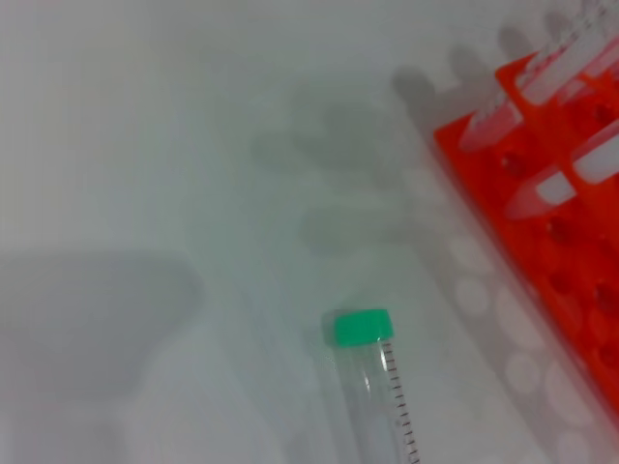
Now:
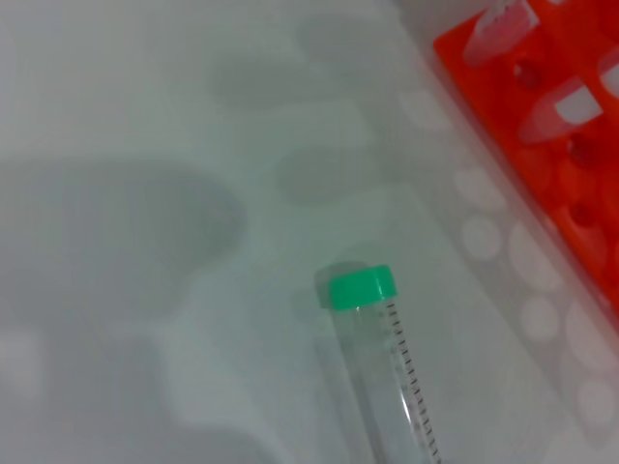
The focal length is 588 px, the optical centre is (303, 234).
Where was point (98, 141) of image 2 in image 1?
[155, 187]
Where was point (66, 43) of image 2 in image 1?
[137, 107]
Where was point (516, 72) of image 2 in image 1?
[503, 163]
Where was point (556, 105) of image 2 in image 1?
[537, 187]
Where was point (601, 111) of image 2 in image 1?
[575, 193]
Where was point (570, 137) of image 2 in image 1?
[549, 220]
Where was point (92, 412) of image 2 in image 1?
[131, 413]
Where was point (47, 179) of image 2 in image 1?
[112, 213]
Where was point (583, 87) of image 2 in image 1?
[559, 172]
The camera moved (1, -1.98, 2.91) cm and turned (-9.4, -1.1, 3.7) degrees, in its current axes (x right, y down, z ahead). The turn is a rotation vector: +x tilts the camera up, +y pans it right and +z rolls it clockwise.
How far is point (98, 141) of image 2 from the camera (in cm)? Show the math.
Match in image 1: (155, 187)
Lens distortion: small
With the camera's turn undone = (155, 187) rotated by (9.4, 1.1, -3.7) degrees = (157, 98)
Shift in x = 157 − 98 = 59 px
Pixels from centre = 157 − 303 = -146 px
Depth = (focal length × move right − pixels from centre × move ahead) / shift = (588 × 1 − (-146) × 2.91) / 59 = (588 − (-424.86)) / 59 = 1012.86 / 59 = 17.2 cm
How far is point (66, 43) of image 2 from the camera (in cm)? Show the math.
Match in image 1: (137, 107)
Lens distortion: small
With the camera's turn undone = (137, 107) rotated by (9.4, 1.1, -3.7) degrees = (130, 14)
Shift in x = 130 − 66 = 64 px
Pixels from centre = 130 − 303 = -173 px
Depth = (focal length × move right − pixels from centre × move ahead) / shift = (588 × 1 − (-173) × 2.91) / 64 = (588 − (-503.43)) / 64 = 1091.43 / 64 = 17.1 cm
